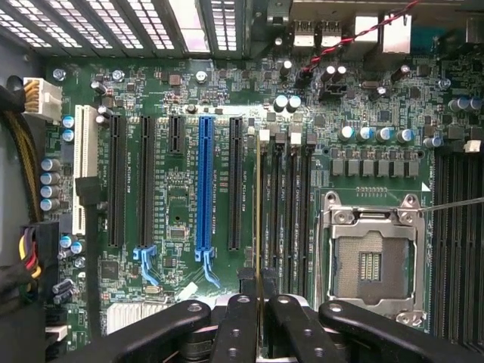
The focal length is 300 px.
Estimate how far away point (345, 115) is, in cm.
20.7
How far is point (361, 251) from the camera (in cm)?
20.5
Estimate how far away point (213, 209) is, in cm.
20.8
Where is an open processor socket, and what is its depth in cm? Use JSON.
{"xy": [368, 260], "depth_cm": 20.6}
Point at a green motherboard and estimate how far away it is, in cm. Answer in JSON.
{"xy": [181, 189], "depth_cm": 20.8}
